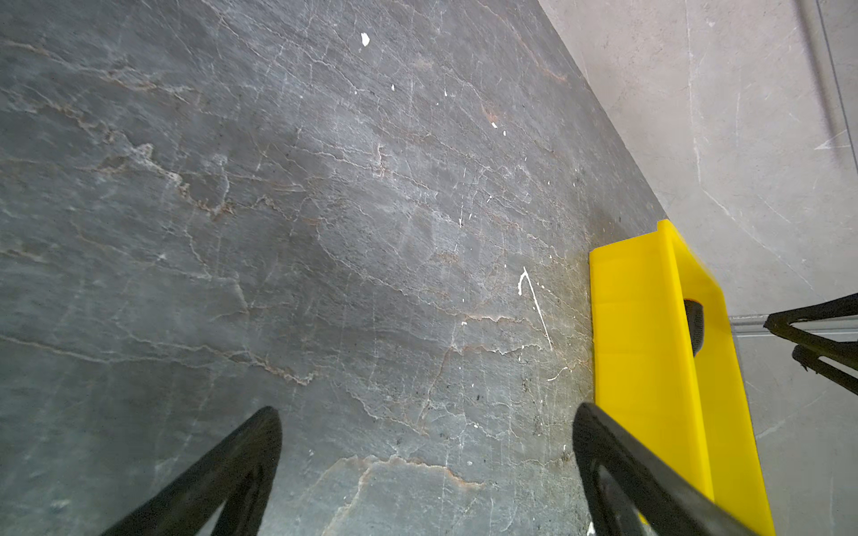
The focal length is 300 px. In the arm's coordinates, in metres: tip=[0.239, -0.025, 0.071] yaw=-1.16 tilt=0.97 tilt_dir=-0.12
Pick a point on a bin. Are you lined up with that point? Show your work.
Bin: at (640, 334)
Going straight down, the gripper lands at: (343, 411)
Offset right in the picture ≈ 0.250 m
Offset up in the picture ≈ 0.043 m
Picture right, in the arm's axes = (cos(yaw), sin(yaw)) = (cos(-1.16), sin(-1.16)) = (0.399, -0.917)
Picture up, in the arm's axes = (-sin(yaw), cos(yaw)) = (0.917, 0.399)
Move = offset right × picture right + offset up × picture up = 0.250 × (0.399, -0.917) + 0.043 × (0.917, 0.399) = (0.139, -0.212) m
New position = tip + move = (0.239, -0.025) + (0.139, -0.212) = (0.378, -0.237) m
Distance to move = √(0.139² + (-0.212)²) = 0.254 m
Lined up (within 0.02 m)? 0.254 ≥ 0.02, so no
